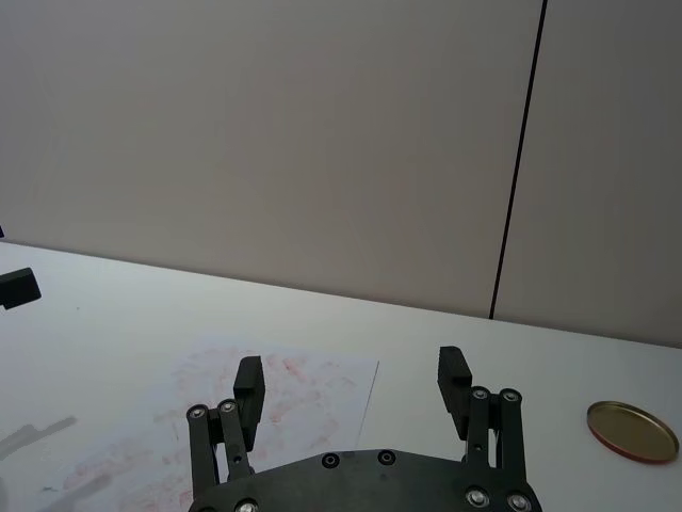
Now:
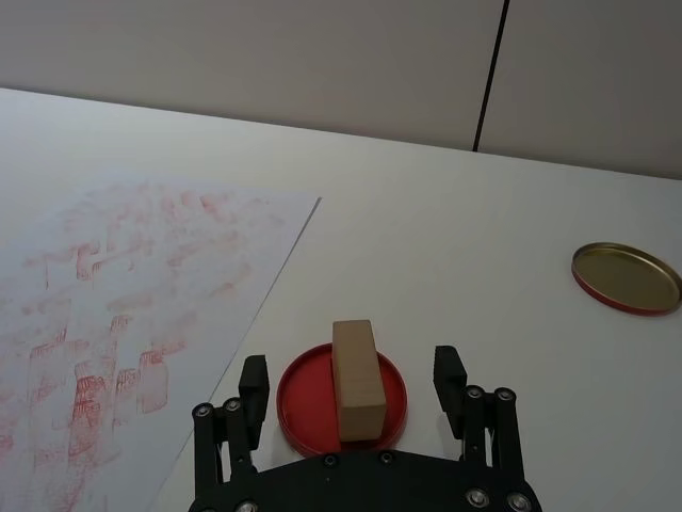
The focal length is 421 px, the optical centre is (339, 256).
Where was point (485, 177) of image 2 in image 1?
[504, 343]
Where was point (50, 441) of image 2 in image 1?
out of view
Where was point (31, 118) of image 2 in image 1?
[128, 286]
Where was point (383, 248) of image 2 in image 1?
[436, 405]
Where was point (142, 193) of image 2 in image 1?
[235, 356]
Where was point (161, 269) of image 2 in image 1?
[266, 424]
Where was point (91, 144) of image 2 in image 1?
[182, 310]
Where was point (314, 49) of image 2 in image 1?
[365, 243]
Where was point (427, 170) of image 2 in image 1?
[458, 336]
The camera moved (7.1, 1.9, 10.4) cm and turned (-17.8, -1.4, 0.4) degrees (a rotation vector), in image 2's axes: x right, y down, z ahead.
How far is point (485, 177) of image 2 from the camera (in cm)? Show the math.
In image 1: (504, 343)
Lens distortion: small
Corrected for the turn = (504, 343) rotated by (17.8, 1.4, -0.4) degrees = (514, 210)
Parallax in y = 210 − 177 = 33 px
Pixels from centre = 210 − 256 = -46 px
Depth = (focal length × move down − pixels from centre × move ahead) / parallax = (421 × 1.9 − (-46) × 10.4) / 33 = (799.9 − (-478.4)) / 33 = 1278.3 / 33 = 38.7 cm
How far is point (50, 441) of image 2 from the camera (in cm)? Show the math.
In image 1: out of view, so can't triangulate
Depth ≈ 20.1 cm
